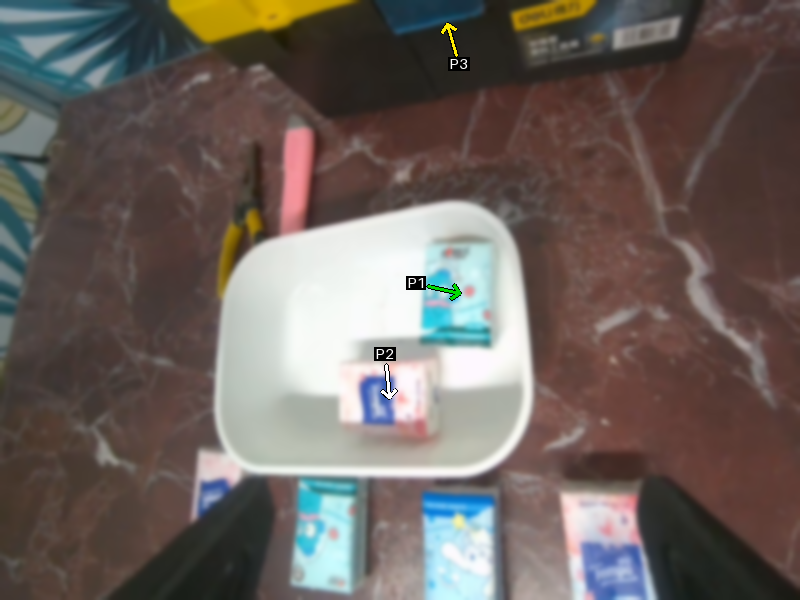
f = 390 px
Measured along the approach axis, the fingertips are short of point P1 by 18.9cm.
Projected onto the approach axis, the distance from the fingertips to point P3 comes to 25.3cm.
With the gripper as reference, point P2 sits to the left.
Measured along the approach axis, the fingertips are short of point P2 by 15.9cm.
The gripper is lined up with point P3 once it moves 0.6cm left and 11.2cm up.
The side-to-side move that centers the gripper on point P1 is 0.3cm right.
